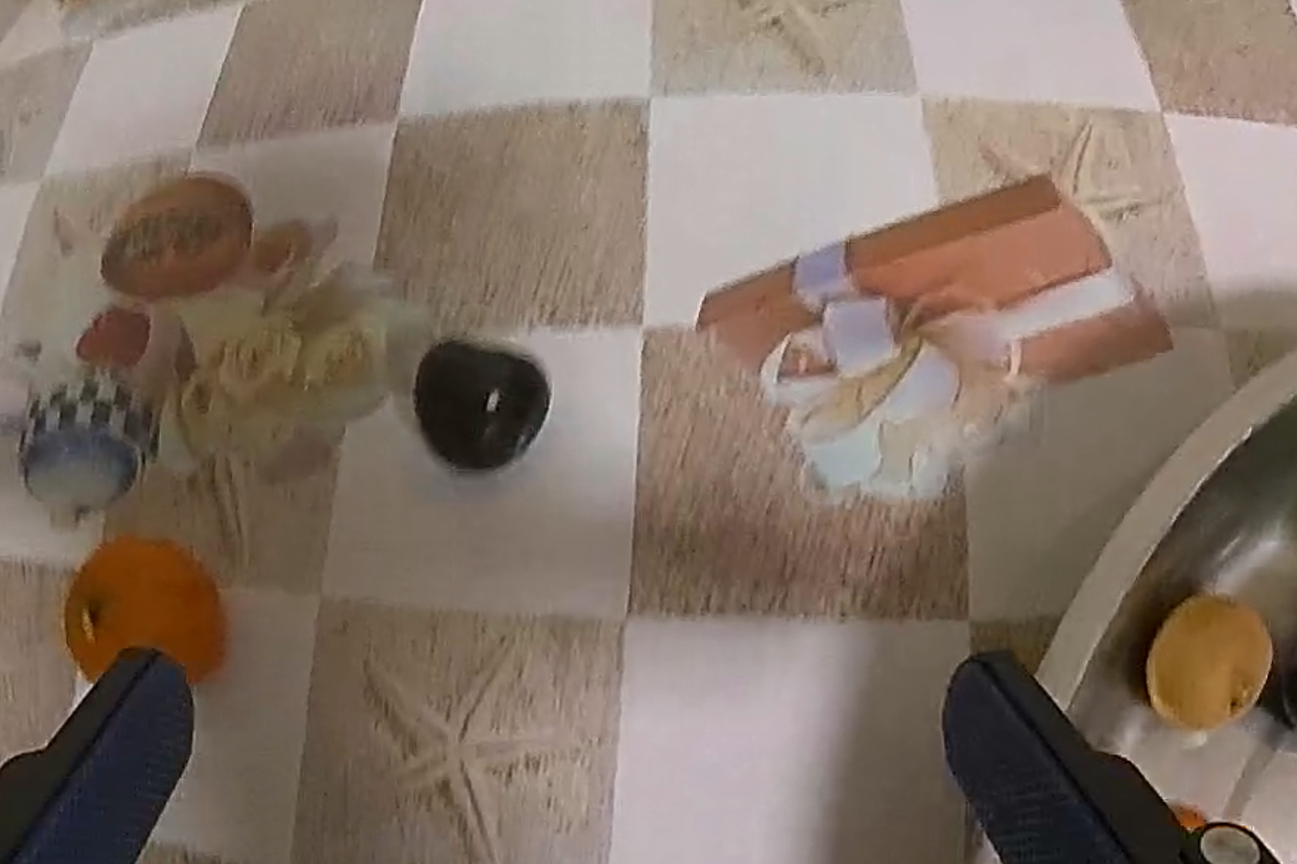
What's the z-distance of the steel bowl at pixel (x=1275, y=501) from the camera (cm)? The camera is 14 cm from the steel bowl at pixel (x=1275, y=501).
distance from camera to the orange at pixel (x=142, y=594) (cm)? 16 cm.
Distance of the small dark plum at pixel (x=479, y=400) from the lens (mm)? It's 171 mm away.
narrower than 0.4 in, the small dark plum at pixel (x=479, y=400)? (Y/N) N
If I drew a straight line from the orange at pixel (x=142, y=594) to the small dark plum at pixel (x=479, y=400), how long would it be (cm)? Around 8 cm.
